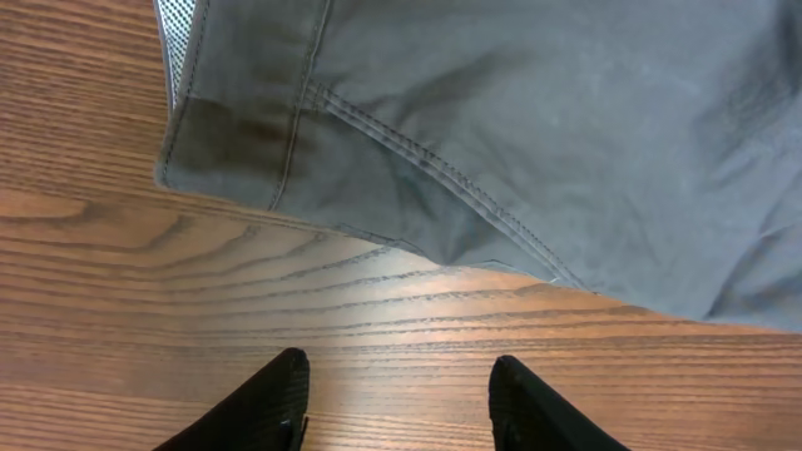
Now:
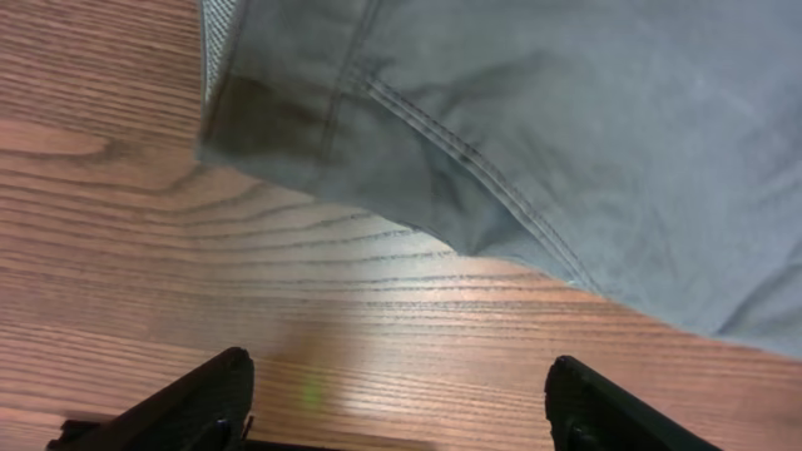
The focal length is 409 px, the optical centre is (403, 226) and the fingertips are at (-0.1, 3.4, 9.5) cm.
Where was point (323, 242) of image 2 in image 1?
[297, 292]
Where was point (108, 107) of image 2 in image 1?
[86, 172]
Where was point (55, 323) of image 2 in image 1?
[28, 382]
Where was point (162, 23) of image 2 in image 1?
[139, 97]
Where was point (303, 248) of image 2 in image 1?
[278, 298]
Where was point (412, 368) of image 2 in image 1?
[390, 410]
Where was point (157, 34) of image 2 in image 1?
[134, 107]
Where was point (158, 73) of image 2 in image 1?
[135, 141]
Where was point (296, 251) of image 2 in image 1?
[271, 300]
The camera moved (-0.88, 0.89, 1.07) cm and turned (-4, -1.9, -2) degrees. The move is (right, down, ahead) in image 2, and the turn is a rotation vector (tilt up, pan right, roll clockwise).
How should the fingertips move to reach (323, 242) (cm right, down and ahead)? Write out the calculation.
Same point in image 1: (297, 292)
Lens distortion: small
With the camera's turn undone = (297, 292) rotated by (4, 1.9, 2) degrees = (310, 259)
Disparity in y = 259 - 242 = 17 px
Pixels from centre = 259 - 226 = 33 px
Depth = (focal length × move down - pixels from centre × move ahead) / disparity = (409 × 0.89 - 33 × 1.07) / 17 = (364.01 - 35.31) / 17 = 328.7 / 17 = 19.3 cm
Right of the camera = (x - centre x) × depth / focal length = (323 - 403) × 19.3 / 409 = -3.8 cm
Down from the camera = (y - centre y) × depth / focal length = (242 - 226) × 19.3 / 409 = 0.8 cm
From the fingertips = (right, down, depth) - fingertips = (-3.8, 0.8, 19.3) - (-0.1, 3.4, 9.5) = (-3.7, -2.6, 9.8) cm
Between the fingers? no
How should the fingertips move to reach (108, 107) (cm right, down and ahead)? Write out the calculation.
Same point in image 1: (86, 172)
Lens distortion: small
With the camera's turn undone = (86, 172) rotated by (4, 1.9, 2) degrees = (106, 134)
Disparity in y = 134 - 107 = 27 px
Pixels from centre = 134 - 226 = -92 px
Depth = (focal length × move down - pixels from centre × move ahead) / disparity = (409 × 0.89 - (-92) × 1.07) / 27 = (364.01 - (-98.44)) / 27 = 462.45 / 27 = 17.1 cm
Right of the camera ≈ -12.5 cm
Down from the camera ≈ -5.1 cm
From the fingertips = (right, down, depth) - fingertips = (-12.5, -5.1, 17.1) - (-0.1, 3.4, 9.5) = (-12.4, -8.5, 7.6) cm
Between the fingers? no
